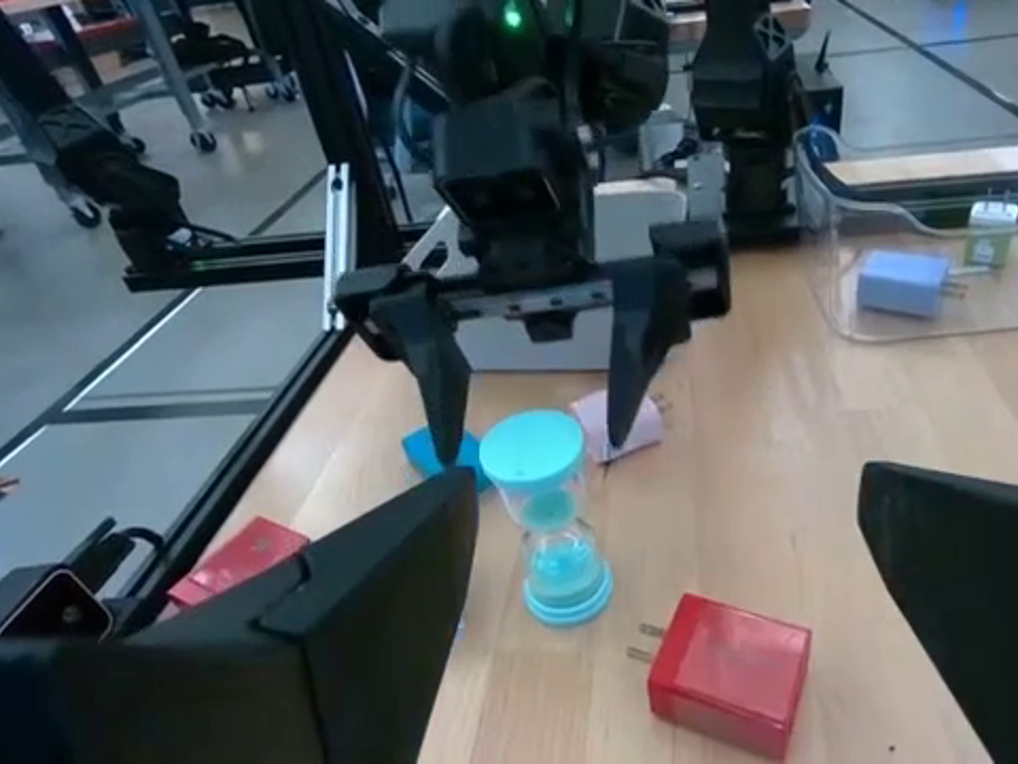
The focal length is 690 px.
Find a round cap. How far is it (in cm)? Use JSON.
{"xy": [533, 442], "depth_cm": 28.7}
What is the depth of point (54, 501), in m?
1.766
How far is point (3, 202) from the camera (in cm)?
418.4
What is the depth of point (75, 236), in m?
3.556
